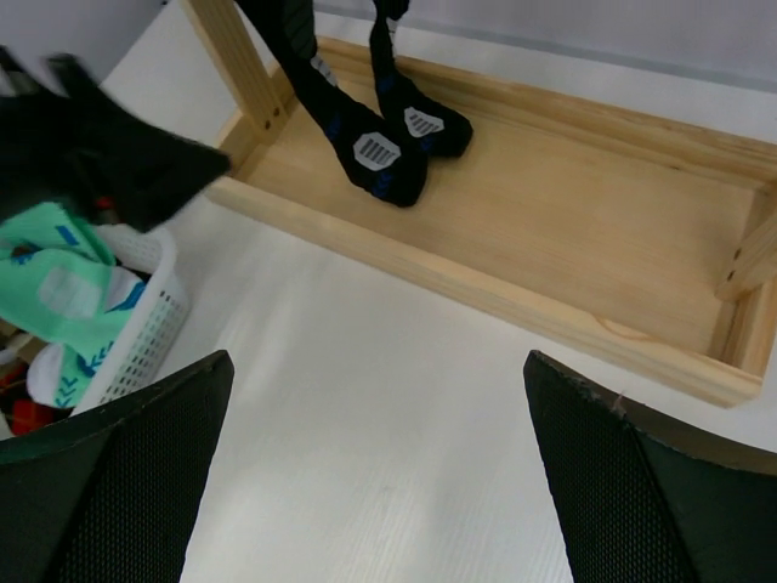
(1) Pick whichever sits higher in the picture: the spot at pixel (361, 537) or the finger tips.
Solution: the finger tips
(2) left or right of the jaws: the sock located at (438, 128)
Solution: right
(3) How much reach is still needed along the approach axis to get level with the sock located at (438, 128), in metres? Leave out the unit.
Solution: 0.385
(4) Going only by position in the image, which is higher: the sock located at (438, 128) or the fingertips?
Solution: the sock located at (438, 128)
